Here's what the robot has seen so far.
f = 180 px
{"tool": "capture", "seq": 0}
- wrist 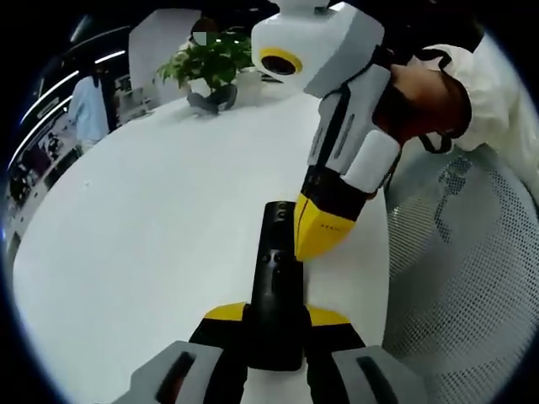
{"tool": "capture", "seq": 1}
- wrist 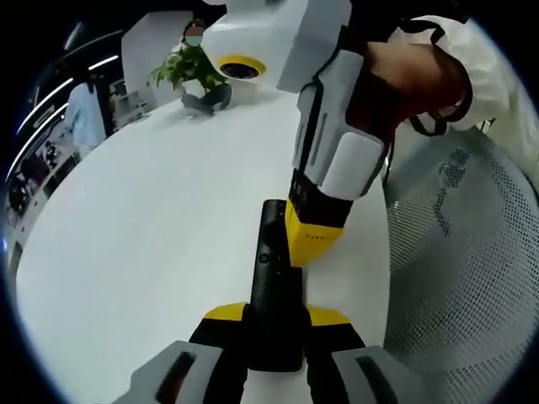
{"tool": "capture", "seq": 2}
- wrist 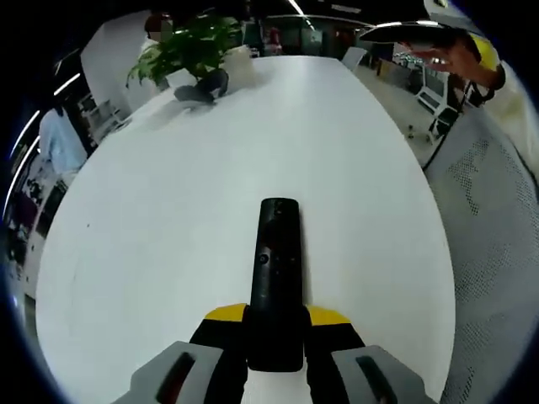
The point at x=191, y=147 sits 10.7 inches from the camera.
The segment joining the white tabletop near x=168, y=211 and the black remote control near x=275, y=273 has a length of 6.6 inches.
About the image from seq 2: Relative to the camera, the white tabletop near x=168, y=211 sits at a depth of 7.9 inches.
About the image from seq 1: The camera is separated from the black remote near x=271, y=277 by 4.8 inches.
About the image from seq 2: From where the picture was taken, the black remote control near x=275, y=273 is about 4.6 inches away.
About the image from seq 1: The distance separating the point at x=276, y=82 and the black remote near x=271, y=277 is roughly 5.3 inches.
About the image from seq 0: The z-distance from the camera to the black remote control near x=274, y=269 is 4.7 inches.
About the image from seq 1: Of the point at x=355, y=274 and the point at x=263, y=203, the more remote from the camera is the point at x=263, y=203.
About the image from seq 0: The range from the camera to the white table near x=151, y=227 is 6.7 inches.
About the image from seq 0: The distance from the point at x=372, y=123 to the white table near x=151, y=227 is 8.8 inches.
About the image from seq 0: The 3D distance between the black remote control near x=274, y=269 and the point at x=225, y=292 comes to 1.9 inches.
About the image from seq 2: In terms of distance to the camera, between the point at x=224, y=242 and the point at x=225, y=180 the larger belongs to the point at x=225, y=180.
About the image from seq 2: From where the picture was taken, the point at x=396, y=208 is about 6.9 inches away.
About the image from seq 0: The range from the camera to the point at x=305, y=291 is 5.2 inches.
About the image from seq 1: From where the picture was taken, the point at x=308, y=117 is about 3.9 inches away.
